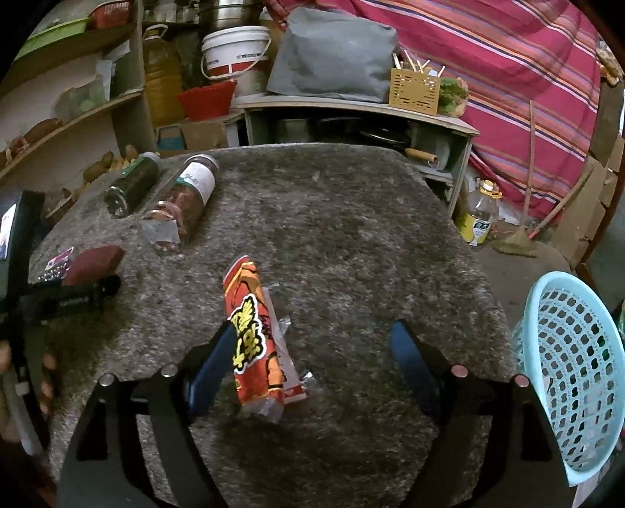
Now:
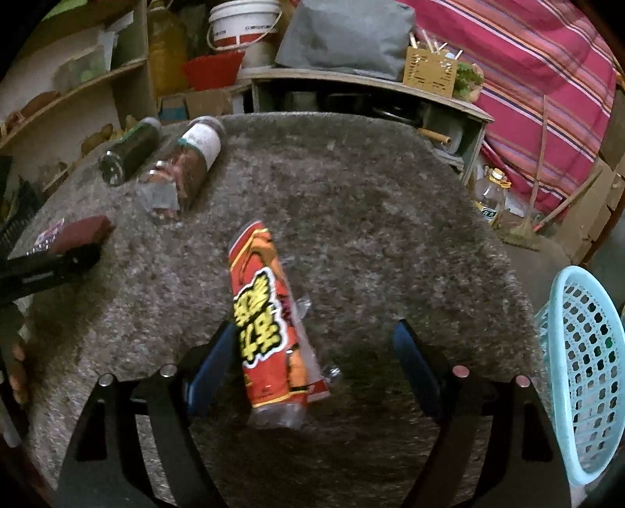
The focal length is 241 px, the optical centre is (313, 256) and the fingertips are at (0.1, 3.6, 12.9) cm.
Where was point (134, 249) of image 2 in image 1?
[142, 278]
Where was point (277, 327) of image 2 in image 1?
[258, 340]
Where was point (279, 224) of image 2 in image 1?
[266, 255]
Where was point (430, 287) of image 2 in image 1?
[399, 305]
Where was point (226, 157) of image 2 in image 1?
[220, 192]
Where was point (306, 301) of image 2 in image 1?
[287, 320]
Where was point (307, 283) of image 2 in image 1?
[288, 305]
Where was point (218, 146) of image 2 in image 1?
[213, 183]
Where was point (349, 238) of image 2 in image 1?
[326, 265]
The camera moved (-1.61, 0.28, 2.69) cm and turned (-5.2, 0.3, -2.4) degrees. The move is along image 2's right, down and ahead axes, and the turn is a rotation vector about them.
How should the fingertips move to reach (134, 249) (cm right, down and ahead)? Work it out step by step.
In image 1: (142, 278)
Lens distortion: too large to triangulate
Depth ≈ 16.4 cm
Right of the camera ≈ -15.2 cm
Down from the camera ≈ -0.6 cm
Offset = (right, down, depth) - fingertips = (-15.2, -0.6, 16.4) - (0.1, 3.6, 12.9) = (-15.3, -4.2, 3.5) cm
Would the fingertips close on that exact spot? no
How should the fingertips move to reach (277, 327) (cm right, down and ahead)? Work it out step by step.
In image 1: (258, 340)
Lens distortion: too large to triangulate
Depth ≈ 9.6 cm
Right of the camera = (x - centre x) * depth / focal length = (277 - 313) * 9.6 / 241 = -1.4 cm
Down from the camera = (y - centre y) * depth / focal length = (327 - 256) * 9.6 / 241 = 2.8 cm
Offset = (right, down, depth) - fingertips = (-1.4, 2.8, 9.6) - (0.1, 3.6, 12.9) = (-1.5, -0.8, -3.3) cm
Would the fingertips close on that exact spot? maybe
